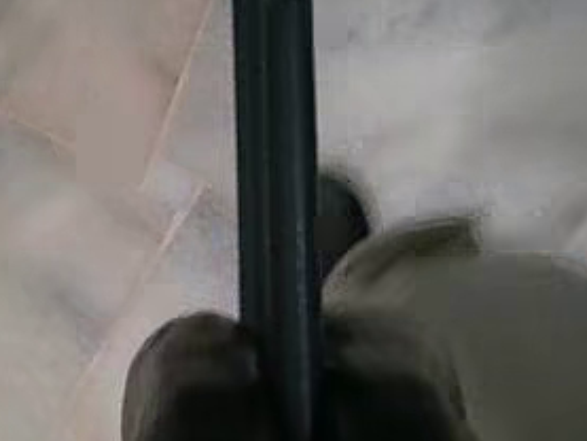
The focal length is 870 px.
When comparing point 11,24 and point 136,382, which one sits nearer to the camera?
point 136,382

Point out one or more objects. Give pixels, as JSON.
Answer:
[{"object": "thin black wire hanger", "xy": [265, 30]}]

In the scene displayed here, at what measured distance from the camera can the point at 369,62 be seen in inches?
24.45

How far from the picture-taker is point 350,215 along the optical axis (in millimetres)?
627

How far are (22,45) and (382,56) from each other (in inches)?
10.08

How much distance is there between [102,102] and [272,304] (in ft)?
1.84

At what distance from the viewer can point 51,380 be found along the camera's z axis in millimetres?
631

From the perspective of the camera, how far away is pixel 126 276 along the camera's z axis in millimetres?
626

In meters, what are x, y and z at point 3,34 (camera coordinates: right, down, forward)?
(-0.208, -0.132, 0.609)

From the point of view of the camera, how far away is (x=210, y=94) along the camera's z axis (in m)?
0.62

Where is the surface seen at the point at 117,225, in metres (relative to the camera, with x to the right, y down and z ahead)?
(-0.129, 0.004, 0.623)

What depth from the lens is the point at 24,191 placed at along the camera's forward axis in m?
0.62

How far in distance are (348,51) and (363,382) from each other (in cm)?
56.3

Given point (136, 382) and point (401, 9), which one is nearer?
point (136, 382)

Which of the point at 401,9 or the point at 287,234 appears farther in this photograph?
the point at 401,9

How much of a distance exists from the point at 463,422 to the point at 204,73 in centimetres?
56.1

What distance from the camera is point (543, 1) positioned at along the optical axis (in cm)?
62.3

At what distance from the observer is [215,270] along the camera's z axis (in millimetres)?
628
